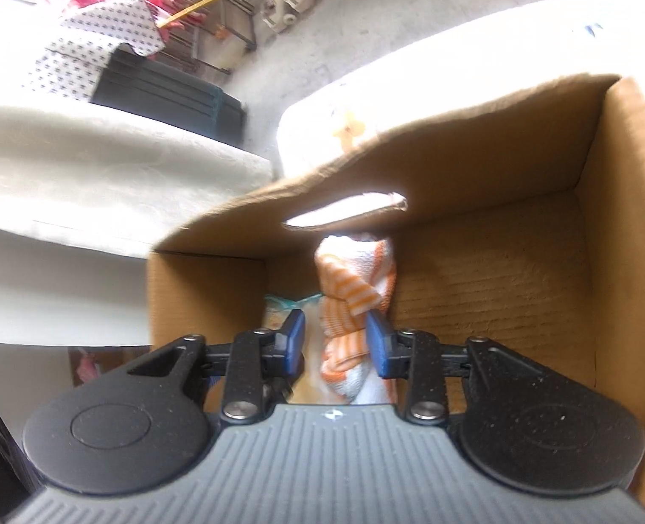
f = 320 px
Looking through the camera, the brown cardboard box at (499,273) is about 18.2 cm away.
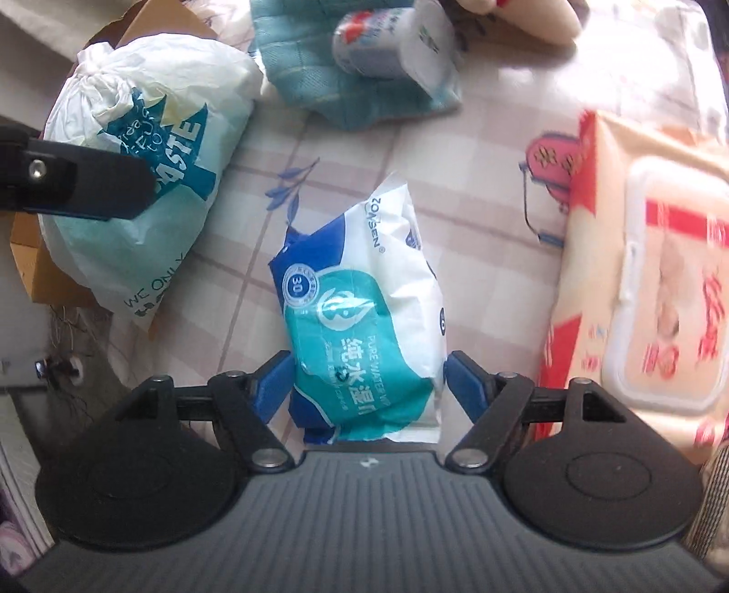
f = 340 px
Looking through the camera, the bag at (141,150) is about 16.2 cm away.
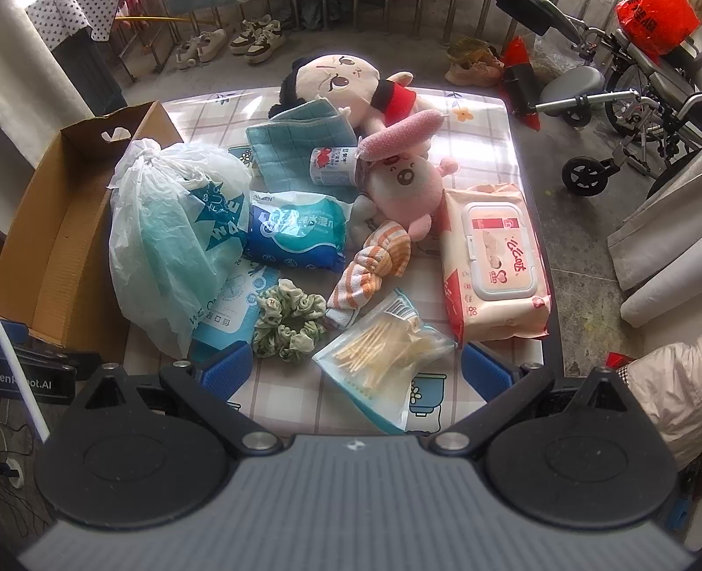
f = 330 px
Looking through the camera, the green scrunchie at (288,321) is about 34.5 cm away.
